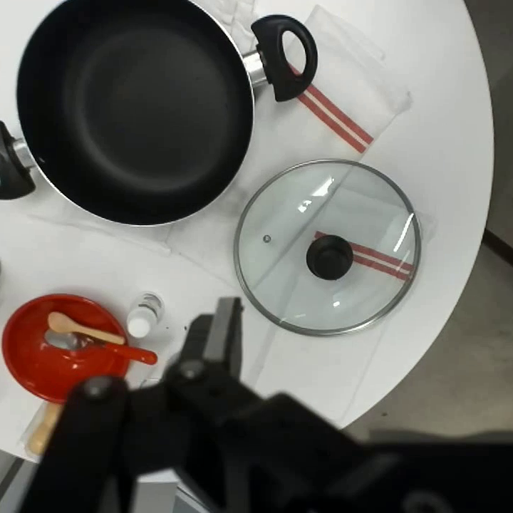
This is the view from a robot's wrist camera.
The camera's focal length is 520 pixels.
Question: Jaw opening for the dark knob? No need to be exact.
Answer: 6 cm

Question: What's the range from the camera to the dark knob? No need to be exact.
Answer: 68 cm

